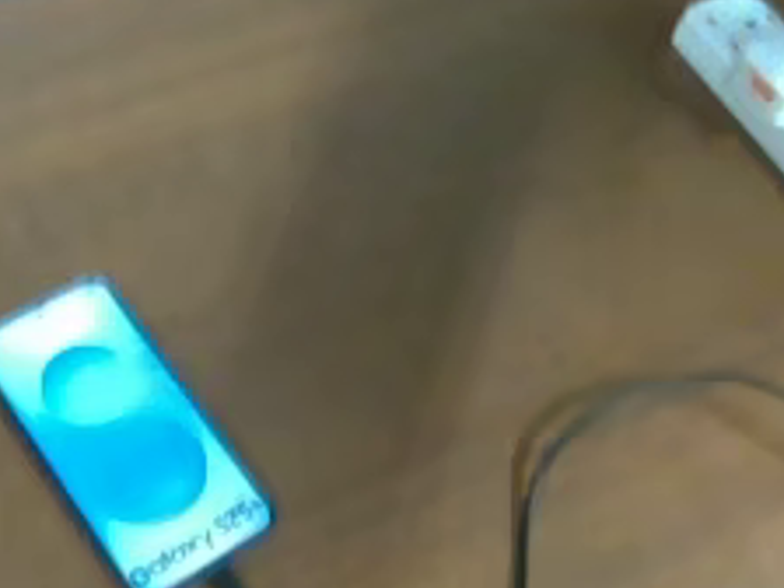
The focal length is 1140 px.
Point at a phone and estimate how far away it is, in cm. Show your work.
Position in the image: (155, 481)
Opposite edges: (56, 476), (185, 392)
Span in the image = √((185 - 56)² + (476 - 392)²) = 154 px
True span ≈ 7.3 cm
Depth = focal length · true span / span in the image = 1140 · 7.3 / 154 = 54.0 cm
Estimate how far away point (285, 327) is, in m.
0.58
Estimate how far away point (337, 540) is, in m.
0.53
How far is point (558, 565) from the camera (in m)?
0.54
